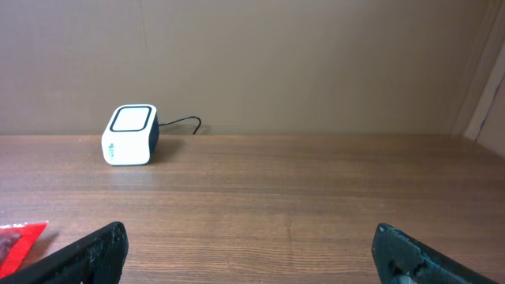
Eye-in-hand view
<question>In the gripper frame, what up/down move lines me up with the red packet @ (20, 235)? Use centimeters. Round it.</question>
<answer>down: 16 centimeters</answer>
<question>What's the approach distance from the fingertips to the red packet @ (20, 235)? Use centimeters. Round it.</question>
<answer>16 centimeters</answer>
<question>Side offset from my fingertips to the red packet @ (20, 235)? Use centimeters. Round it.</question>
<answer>left: 28 centimeters</answer>
